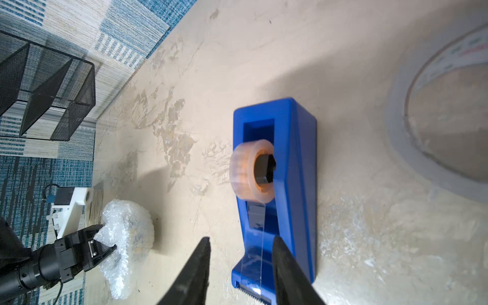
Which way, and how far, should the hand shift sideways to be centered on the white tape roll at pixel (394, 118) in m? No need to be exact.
Right: 0.13 m

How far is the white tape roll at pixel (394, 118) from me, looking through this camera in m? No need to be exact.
0.14 m

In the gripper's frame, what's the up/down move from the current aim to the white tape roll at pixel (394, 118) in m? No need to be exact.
Up: 0.05 m

